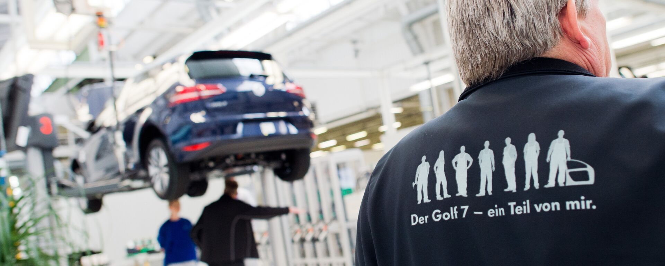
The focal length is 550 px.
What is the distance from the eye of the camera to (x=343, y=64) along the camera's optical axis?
778 inches

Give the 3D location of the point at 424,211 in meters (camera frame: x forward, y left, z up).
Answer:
(1.07, -0.18, -0.15)

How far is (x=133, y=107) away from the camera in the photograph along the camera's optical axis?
17.7ft

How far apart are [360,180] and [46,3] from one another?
13.5 feet

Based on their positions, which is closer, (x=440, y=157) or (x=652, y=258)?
(x=652, y=258)

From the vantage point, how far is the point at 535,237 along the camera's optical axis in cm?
89

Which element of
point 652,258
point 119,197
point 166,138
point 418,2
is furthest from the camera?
point 418,2

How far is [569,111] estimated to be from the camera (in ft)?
2.89

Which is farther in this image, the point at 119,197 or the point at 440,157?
the point at 119,197

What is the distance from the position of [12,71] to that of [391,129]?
19.1 ft

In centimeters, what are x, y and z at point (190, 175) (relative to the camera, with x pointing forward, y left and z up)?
(511, 133, -39)

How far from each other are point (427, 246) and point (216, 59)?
160 inches

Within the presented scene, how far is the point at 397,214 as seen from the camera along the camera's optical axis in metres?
1.13

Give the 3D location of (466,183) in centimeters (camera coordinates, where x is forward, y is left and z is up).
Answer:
(100, -24, -9)

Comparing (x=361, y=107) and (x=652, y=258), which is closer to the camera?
(x=652, y=258)

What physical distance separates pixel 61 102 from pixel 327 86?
9.28 meters

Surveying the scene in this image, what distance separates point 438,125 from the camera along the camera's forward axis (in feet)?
3.61

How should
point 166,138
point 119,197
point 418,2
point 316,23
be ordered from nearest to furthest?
point 166,138
point 316,23
point 119,197
point 418,2

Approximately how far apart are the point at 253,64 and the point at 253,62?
40 millimetres

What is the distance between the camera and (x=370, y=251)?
4.04 feet

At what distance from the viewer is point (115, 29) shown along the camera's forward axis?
14.2 meters

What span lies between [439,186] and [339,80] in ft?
60.1

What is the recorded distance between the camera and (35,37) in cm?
552
